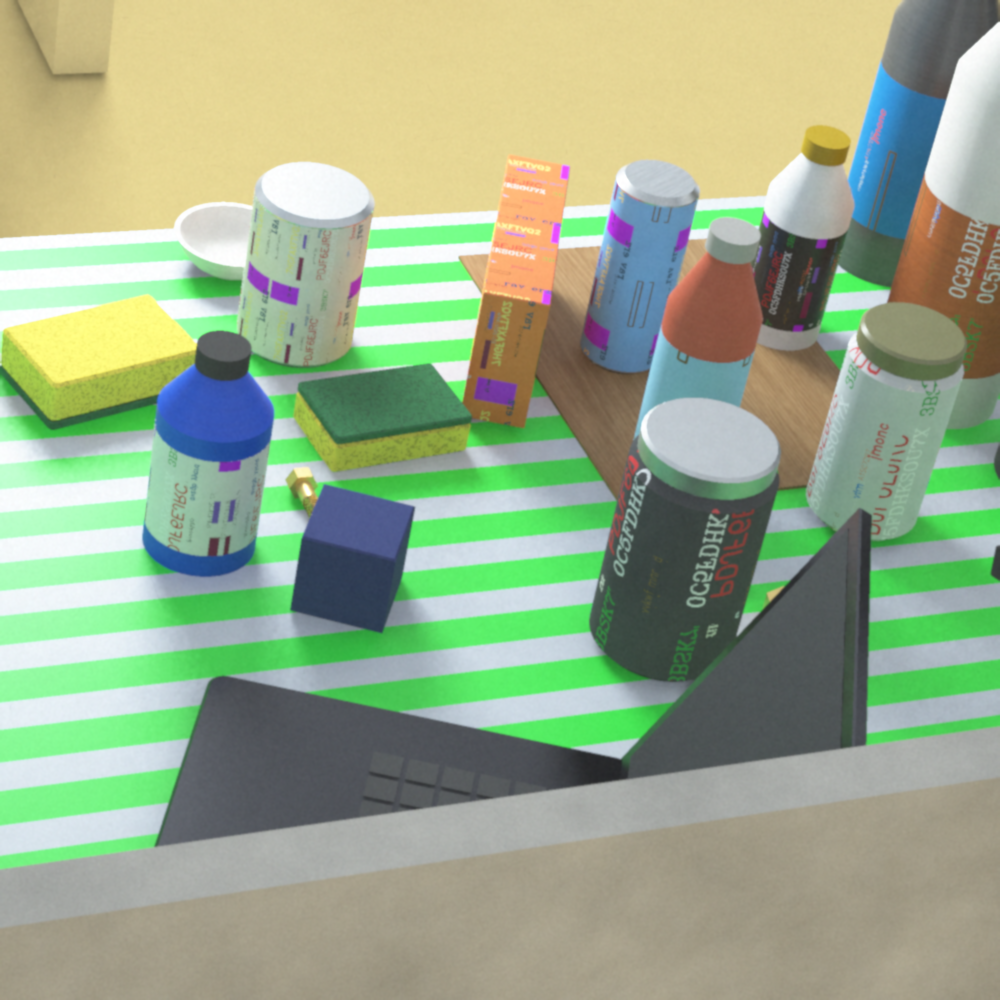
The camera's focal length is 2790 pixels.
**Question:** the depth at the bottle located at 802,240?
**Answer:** About 1.81 m

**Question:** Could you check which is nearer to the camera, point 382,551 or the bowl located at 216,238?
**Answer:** Point 382,551

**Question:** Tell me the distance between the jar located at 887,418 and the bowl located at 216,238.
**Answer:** About 0.48 m

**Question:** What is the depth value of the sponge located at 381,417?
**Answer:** About 1.68 m

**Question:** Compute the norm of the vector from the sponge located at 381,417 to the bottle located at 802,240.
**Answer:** About 0.32 m

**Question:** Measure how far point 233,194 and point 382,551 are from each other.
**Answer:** About 1.68 m

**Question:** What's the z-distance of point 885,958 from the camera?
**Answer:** About 0.84 m

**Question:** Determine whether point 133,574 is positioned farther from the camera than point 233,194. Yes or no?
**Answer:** No

